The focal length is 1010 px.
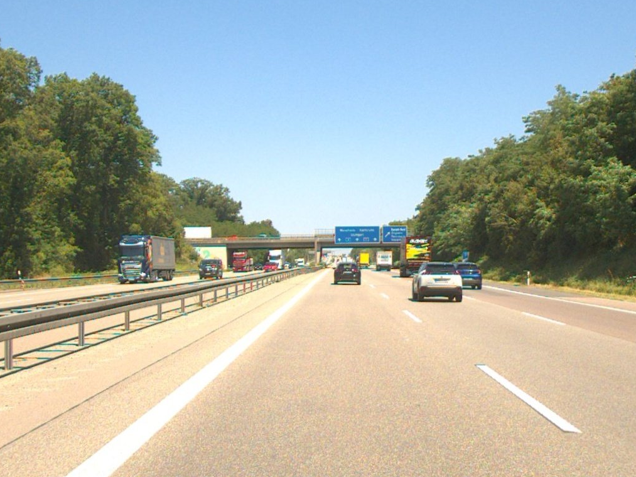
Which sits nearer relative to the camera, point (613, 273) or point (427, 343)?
point (427, 343)

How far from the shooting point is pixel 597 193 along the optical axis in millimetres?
67106

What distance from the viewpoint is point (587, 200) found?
228ft

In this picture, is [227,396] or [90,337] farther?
[90,337]

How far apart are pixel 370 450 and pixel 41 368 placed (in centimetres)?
743

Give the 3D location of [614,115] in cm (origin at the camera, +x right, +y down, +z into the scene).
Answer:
(2165, -858, 7314)

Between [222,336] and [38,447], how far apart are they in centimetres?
1222

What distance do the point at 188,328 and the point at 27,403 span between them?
11937mm

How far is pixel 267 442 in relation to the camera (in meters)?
8.64

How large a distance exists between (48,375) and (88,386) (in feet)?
4.69

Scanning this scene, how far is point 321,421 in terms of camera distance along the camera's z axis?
9649 millimetres

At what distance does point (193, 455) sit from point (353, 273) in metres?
56.3

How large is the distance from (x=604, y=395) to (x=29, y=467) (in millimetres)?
6915

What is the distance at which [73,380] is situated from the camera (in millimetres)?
12905

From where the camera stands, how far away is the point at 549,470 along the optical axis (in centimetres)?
750

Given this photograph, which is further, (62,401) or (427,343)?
(427,343)

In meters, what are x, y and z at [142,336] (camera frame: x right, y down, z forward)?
(-3.51, 1.86, 20.40)

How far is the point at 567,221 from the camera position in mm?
74237

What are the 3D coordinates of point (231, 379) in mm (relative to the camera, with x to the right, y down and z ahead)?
(-1113, 1740, 13175)

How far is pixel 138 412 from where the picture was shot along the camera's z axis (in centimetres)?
1017

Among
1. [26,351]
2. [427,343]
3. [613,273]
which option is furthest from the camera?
[613,273]

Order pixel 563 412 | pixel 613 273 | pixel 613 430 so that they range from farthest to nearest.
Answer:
pixel 613 273 > pixel 563 412 > pixel 613 430

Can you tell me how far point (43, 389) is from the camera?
1193cm
